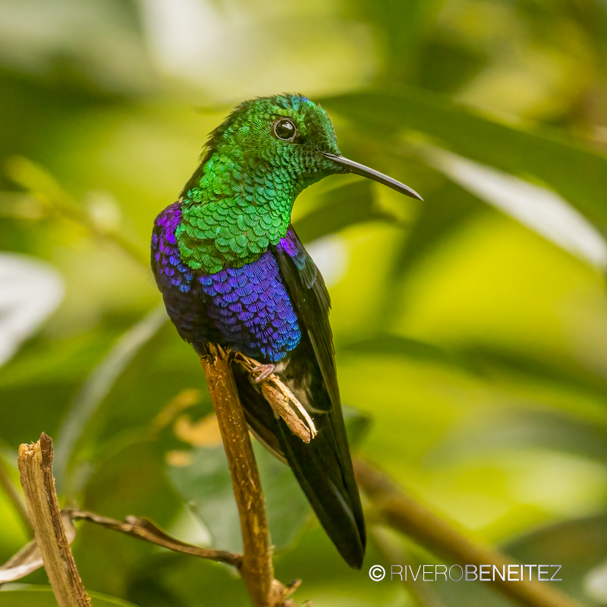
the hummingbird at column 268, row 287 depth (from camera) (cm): 18.4
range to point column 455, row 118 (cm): 22.6
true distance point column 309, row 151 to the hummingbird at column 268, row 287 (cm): 2.5
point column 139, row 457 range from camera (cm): 23.3
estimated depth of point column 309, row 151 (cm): 18.3
